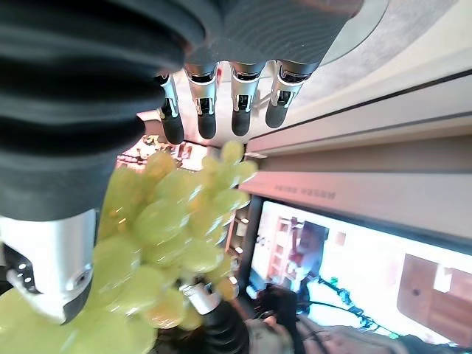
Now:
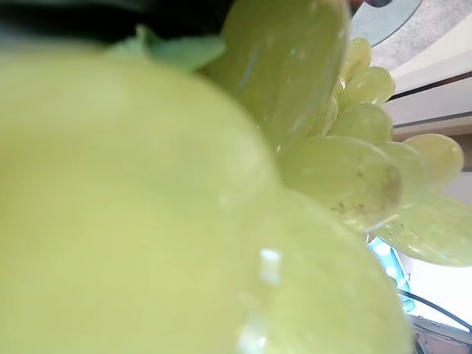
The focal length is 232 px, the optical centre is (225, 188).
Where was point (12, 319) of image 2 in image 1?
out of view
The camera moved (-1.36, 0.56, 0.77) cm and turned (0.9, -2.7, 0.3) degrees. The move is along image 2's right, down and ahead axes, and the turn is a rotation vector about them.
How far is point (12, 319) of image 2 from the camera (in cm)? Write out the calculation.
In image 1: out of view, so can't triangulate
Estimated depth ≈ 3.4 cm
